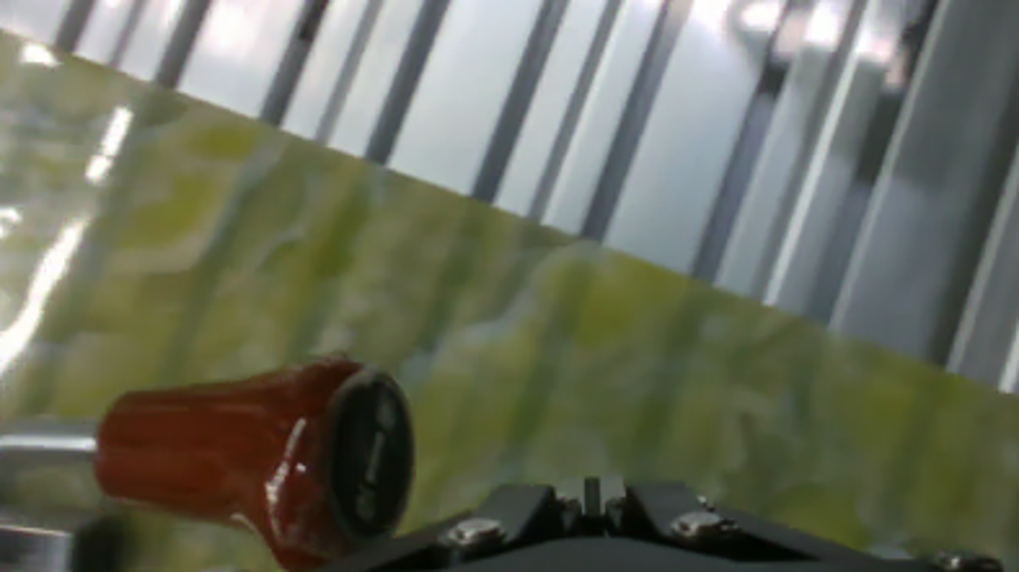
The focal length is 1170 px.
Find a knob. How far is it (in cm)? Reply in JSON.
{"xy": [272, 454], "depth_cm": 24.8}
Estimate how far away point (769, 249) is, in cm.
38.9
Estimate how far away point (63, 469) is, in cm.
39.3
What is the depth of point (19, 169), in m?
0.409
